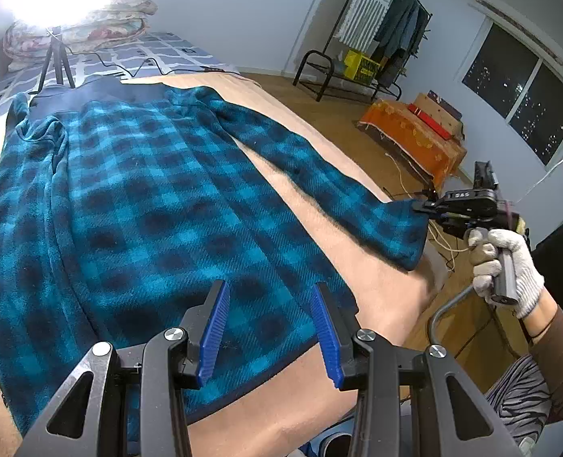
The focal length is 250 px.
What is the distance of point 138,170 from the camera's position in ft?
0.886

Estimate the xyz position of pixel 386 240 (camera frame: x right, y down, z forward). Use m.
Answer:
(0.157, 0.018, 0.355)

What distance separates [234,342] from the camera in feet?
0.666

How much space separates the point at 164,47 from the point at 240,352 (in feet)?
3.541

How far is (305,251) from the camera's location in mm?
301

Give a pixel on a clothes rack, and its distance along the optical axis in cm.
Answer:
[315, 66], 184.9 cm

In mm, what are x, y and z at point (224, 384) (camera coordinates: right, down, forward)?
(-46, 131, 177)

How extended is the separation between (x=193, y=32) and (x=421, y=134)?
5.756ft

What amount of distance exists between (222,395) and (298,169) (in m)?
0.325

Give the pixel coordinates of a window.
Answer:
[521,87]

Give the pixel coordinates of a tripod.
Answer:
(56, 65)

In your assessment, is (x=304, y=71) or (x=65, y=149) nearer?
(x=65, y=149)

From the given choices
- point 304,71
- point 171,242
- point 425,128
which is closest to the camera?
point 171,242

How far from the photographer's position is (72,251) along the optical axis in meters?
0.163

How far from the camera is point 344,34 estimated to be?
158.5 cm

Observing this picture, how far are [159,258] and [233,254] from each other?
7.6cm

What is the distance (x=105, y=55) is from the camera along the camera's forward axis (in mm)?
557

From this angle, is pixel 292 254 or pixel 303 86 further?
pixel 303 86

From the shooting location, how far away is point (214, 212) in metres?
0.281

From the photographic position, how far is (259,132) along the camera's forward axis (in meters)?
0.418

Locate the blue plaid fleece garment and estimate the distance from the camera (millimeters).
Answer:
(139, 211), 240 millimeters
